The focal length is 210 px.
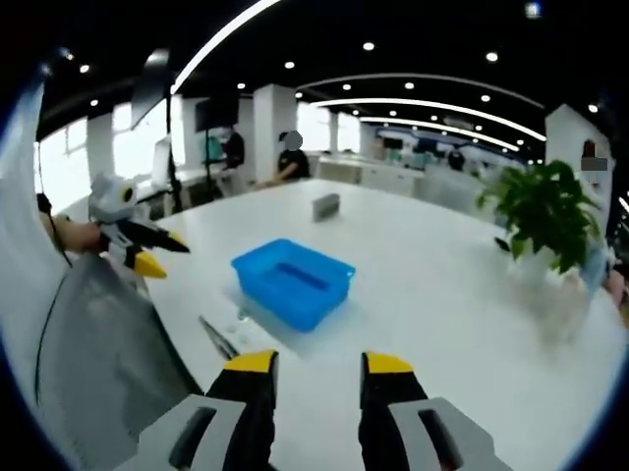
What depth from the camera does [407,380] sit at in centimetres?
6.9

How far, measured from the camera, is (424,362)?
0.217m

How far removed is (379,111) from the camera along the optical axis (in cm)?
441.0

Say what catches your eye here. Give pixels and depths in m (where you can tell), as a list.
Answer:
- blue container (293, 280): 0.365 m
- grey power strip block (325, 206): 0.640 m
- potted plant (540, 211)

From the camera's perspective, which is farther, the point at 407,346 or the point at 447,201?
the point at 447,201

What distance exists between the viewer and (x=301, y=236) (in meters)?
0.532

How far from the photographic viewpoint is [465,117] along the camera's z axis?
290.3 cm

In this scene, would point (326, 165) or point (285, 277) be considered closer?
point (285, 277)

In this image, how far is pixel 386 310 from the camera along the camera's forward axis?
30.8 cm

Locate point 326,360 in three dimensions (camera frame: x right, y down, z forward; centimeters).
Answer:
(1.1, 13.4, 22.9)

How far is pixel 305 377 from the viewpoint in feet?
0.680

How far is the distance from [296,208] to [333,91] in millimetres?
4491

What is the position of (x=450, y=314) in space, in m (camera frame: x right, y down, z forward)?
(0.225, 0.109, 0.291)

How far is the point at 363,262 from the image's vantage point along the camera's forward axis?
43.3 cm

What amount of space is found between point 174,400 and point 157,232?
0.254 m

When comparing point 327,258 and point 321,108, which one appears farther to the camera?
point 321,108

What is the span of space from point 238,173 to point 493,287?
259.4 cm

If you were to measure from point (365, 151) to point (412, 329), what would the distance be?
600.0 cm
